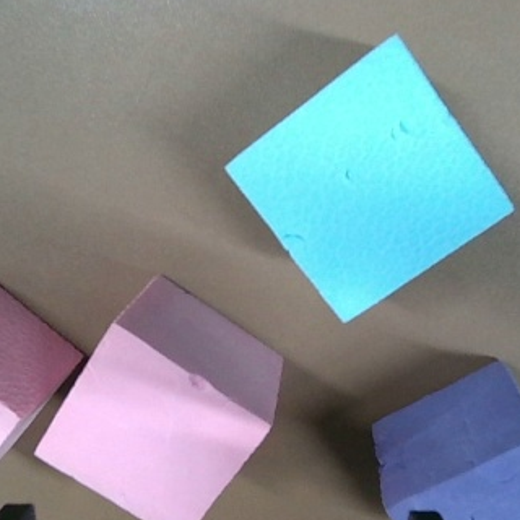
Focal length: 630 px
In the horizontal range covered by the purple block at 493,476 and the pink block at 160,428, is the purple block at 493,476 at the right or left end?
right

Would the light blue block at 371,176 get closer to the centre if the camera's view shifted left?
no

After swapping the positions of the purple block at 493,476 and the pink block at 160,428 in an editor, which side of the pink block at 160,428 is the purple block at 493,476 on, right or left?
left

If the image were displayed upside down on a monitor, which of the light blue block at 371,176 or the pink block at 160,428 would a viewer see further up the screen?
the pink block

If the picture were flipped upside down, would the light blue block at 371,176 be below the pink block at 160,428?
yes

